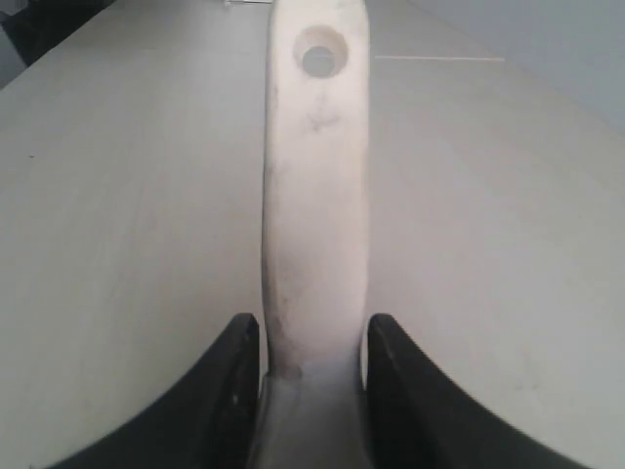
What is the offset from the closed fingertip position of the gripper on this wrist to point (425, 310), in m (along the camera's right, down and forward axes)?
(0.068, 0.023, 0.172)

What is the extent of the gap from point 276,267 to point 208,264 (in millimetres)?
230

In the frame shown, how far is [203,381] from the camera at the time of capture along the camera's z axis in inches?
3.09

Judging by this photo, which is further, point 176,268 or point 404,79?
point 404,79

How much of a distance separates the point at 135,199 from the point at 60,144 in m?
0.131

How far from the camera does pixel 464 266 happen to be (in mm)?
329

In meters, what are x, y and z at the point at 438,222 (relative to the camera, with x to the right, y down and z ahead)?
(0.099, 0.005, 0.373)

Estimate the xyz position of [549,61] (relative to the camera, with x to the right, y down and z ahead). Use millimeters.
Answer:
(330, -214, 672)

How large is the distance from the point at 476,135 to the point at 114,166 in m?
0.363

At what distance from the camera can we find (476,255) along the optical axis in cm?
34.0

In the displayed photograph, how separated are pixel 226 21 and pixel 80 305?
748 mm

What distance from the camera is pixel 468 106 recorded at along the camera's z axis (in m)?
0.590

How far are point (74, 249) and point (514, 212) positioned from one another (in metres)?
0.329

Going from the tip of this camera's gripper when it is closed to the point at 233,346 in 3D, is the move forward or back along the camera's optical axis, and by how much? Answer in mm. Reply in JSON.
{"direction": "back", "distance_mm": 28}

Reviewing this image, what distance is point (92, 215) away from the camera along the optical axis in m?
0.356

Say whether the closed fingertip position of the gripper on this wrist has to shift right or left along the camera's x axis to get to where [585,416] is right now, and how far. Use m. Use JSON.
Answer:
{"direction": "right", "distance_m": 0.133}

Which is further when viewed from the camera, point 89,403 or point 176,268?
point 176,268

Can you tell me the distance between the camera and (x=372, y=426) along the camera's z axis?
71mm

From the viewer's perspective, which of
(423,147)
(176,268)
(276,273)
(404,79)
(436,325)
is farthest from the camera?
(404,79)

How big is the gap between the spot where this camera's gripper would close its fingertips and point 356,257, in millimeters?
36

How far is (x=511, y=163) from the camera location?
0.466 meters

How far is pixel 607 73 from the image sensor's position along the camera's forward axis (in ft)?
1.866

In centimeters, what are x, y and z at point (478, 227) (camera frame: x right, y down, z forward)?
(12.8, 0.8, 37.1)

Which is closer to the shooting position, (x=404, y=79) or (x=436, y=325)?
(x=436, y=325)

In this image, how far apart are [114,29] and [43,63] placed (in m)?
0.202

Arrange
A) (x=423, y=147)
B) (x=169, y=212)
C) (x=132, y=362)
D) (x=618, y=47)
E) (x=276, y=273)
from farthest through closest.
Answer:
(x=618, y=47), (x=423, y=147), (x=169, y=212), (x=132, y=362), (x=276, y=273)

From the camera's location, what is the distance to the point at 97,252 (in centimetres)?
32.1
